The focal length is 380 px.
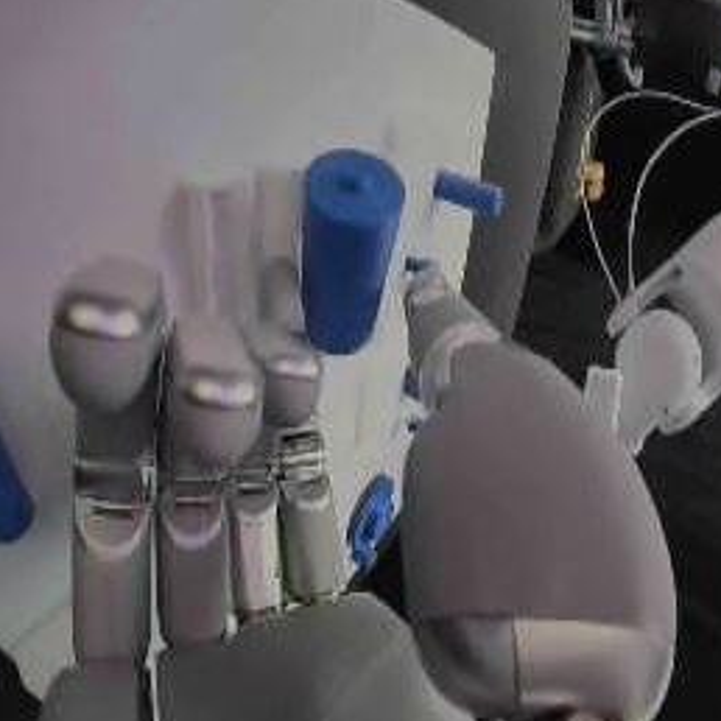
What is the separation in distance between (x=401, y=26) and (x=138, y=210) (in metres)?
0.146

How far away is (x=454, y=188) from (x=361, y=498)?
0.671 ft

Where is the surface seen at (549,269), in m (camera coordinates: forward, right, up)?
(2.264, 1.229, 0.481)

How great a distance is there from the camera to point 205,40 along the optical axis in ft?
0.306

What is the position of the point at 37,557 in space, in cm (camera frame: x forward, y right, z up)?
(9.1, -11.0, -5.3)

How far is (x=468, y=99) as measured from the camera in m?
0.244

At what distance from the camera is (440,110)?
8.51 inches

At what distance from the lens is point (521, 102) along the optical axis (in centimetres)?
35.7

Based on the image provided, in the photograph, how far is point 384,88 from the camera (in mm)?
167

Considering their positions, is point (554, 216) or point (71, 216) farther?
point (554, 216)

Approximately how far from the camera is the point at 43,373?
0.084 m

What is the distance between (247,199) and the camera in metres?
0.127

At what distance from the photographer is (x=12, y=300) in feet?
0.235

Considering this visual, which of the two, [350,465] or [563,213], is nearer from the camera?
[350,465]

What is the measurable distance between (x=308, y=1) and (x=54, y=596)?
0.658 feet

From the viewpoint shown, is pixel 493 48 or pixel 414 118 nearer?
pixel 414 118

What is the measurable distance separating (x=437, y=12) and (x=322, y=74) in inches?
4.32
